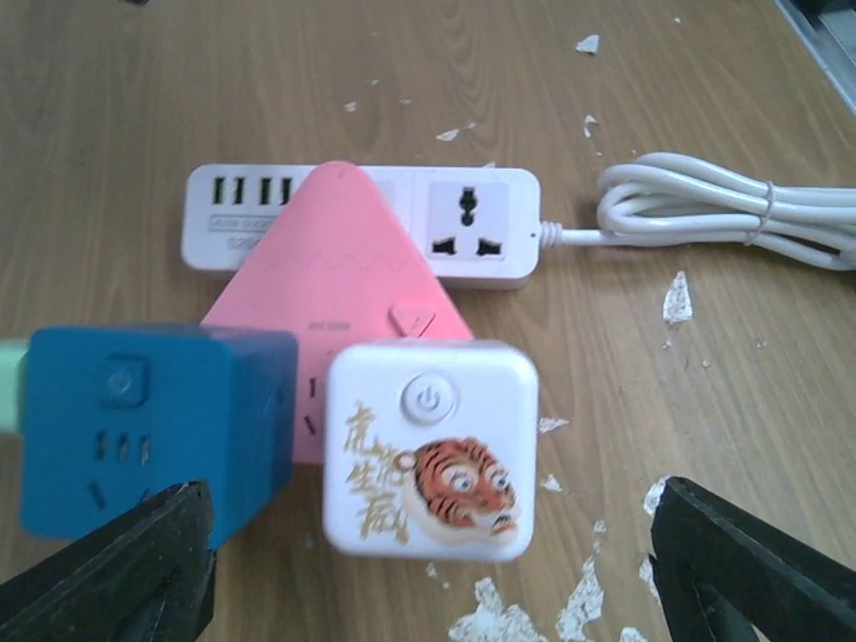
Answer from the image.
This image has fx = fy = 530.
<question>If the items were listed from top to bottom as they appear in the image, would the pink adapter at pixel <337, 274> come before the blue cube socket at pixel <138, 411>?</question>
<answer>Yes</answer>
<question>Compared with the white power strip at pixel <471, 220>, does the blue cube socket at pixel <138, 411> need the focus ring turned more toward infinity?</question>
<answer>No</answer>
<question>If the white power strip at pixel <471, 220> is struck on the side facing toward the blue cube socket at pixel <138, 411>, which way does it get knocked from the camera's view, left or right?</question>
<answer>Right</answer>
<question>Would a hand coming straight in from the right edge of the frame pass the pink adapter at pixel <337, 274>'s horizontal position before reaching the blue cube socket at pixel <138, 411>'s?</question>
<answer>Yes</answer>
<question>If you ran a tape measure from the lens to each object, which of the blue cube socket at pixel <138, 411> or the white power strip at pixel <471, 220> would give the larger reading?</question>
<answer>The white power strip</answer>
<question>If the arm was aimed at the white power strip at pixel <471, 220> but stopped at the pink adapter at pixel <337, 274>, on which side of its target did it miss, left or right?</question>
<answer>Left</answer>
